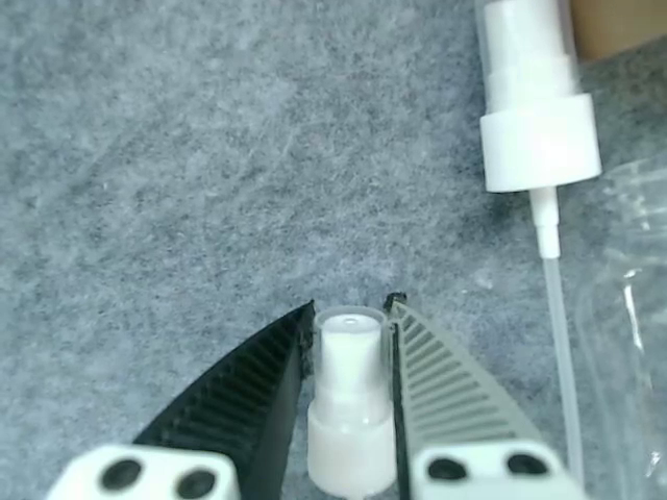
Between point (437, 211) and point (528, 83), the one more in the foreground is point (528, 83).
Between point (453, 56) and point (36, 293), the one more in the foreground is point (453, 56).
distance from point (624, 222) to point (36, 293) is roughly 16 cm
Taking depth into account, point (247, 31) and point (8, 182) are 8 cm apart.
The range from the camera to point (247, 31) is 11 cm.
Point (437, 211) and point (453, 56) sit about 4 cm from each other.
